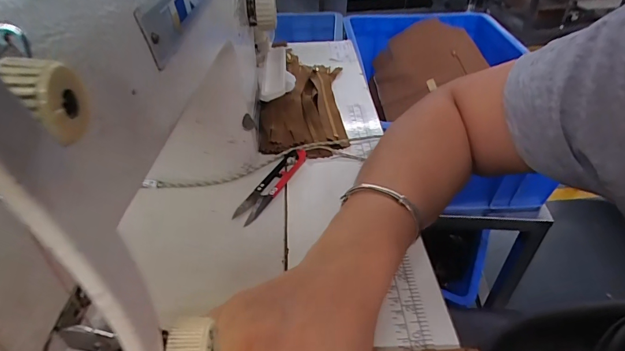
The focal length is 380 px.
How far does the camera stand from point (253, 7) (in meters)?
0.358

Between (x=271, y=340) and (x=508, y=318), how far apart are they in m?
0.385

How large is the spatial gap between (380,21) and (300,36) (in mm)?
261

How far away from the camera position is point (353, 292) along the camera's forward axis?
0.710 ft

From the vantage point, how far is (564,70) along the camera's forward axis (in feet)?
0.843

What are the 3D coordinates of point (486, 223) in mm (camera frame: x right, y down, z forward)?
(323, 90, 706)

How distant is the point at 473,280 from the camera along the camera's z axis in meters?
0.755

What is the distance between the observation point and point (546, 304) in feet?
3.493

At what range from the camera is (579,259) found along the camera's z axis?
1.037 meters

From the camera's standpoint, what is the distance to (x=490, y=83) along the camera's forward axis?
1.070 feet

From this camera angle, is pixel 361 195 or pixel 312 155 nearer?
pixel 361 195

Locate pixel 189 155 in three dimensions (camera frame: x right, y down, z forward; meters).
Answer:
(-0.113, -0.019, 0.350)

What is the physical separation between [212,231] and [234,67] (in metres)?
0.142

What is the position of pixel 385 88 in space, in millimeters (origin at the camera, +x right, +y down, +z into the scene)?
(159, -189, 827)

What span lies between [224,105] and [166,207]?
0.107m

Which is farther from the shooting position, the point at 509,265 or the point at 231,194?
the point at 509,265

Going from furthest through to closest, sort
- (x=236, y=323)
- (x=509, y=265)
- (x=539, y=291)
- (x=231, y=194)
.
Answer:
(x=539, y=291), (x=509, y=265), (x=231, y=194), (x=236, y=323)

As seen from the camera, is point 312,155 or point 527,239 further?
point 527,239

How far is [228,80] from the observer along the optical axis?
31.8cm

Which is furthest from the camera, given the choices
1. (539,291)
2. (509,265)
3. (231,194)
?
(539,291)

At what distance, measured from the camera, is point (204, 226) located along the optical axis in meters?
0.331

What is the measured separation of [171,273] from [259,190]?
10.7 cm
